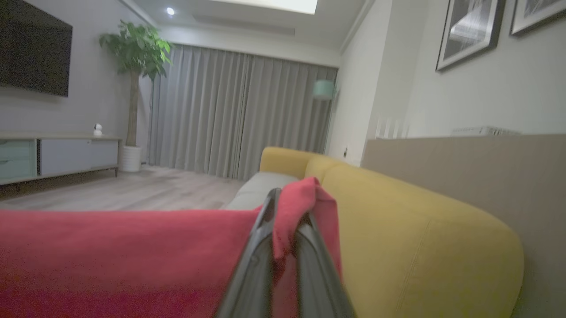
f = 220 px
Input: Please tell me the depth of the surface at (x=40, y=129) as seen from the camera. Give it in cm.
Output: ~199 centimetres
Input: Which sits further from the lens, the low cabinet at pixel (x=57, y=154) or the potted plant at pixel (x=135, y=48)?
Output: the potted plant
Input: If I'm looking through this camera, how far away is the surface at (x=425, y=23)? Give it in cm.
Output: ~161 centimetres
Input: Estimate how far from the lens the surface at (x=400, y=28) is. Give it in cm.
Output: ~162 centimetres
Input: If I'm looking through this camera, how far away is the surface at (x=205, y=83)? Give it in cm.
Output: ~356 centimetres
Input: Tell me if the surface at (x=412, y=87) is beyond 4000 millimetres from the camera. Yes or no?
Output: no
